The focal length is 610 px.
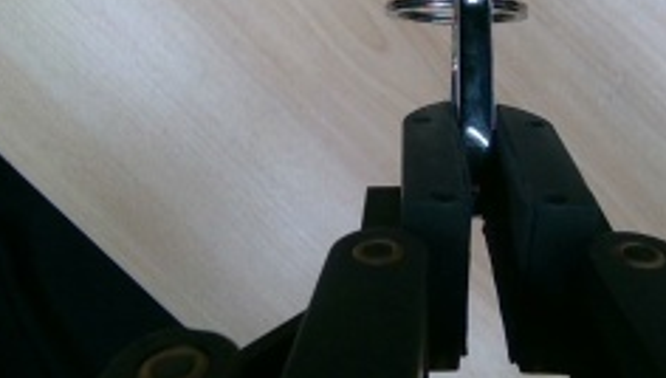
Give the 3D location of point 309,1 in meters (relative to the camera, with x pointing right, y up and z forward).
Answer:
(-0.009, 0.071, 0.230)

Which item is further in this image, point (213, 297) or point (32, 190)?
point (32, 190)

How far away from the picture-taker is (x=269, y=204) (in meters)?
0.24

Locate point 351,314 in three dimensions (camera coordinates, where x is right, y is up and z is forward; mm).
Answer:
(2, -13, 65)

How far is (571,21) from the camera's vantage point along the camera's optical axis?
216 mm

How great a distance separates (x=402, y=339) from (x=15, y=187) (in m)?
0.29

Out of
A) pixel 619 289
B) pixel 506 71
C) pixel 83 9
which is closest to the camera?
pixel 619 289

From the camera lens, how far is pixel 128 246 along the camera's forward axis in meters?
0.26

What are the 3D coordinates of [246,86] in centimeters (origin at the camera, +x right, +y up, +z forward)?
(-3.2, 4.0, 23.9)

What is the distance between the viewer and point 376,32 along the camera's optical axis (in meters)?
0.23

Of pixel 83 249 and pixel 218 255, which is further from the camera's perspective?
pixel 83 249

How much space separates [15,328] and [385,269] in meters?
0.30

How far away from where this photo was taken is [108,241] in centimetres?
25.6

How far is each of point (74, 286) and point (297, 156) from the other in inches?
5.50

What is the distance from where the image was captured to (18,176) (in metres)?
0.30

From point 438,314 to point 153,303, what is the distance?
24.4cm

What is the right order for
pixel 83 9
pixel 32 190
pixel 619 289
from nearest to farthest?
pixel 619 289 < pixel 83 9 < pixel 32 190

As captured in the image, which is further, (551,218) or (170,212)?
(170,212)

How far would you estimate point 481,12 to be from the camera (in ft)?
0.30

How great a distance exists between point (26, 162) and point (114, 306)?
0.279 feet

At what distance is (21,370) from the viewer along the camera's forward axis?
12.83 inches

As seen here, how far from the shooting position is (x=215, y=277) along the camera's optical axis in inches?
9.93

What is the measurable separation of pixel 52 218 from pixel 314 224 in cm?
13.7
